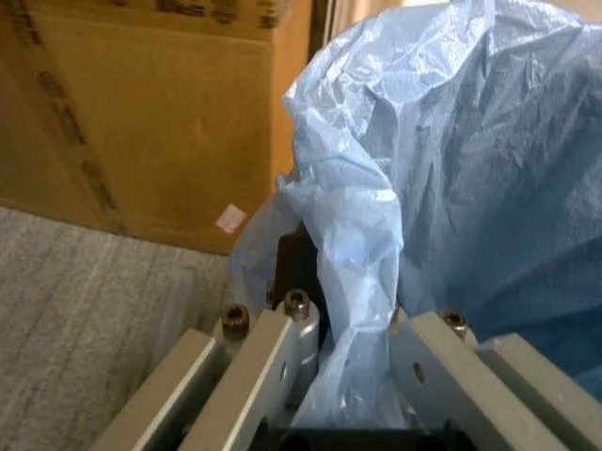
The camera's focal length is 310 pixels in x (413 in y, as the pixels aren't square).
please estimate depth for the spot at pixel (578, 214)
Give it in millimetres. Around 165 mm
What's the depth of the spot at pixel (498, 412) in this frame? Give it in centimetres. Around 6.1 cm
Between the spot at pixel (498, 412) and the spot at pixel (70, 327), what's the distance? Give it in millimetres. Around 524 mm
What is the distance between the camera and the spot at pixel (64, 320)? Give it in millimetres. Around 432 mm
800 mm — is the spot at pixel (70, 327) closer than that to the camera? Yes
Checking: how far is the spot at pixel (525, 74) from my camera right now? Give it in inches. Around 5.8 in
